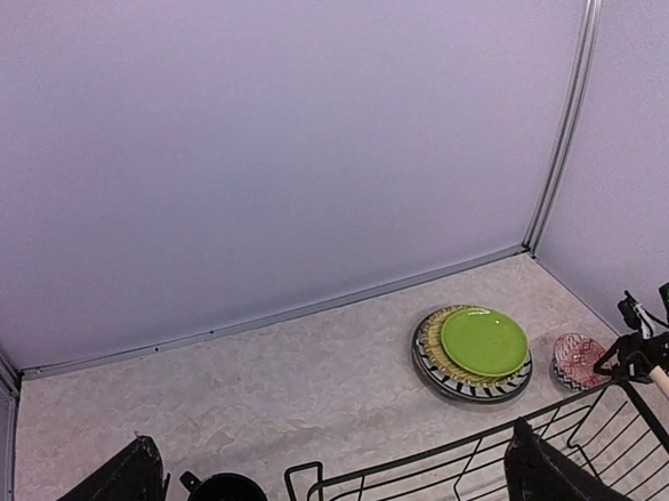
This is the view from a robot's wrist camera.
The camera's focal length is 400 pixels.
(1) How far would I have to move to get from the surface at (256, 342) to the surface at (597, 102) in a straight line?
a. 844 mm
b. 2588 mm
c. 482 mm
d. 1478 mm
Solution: a
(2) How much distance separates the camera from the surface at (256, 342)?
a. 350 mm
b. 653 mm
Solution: b
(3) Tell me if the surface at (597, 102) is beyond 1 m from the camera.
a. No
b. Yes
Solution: a
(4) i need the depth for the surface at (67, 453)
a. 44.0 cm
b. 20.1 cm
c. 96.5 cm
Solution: a
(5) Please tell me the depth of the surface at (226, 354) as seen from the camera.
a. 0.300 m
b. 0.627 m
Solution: b
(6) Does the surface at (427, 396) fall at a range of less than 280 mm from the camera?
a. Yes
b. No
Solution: b
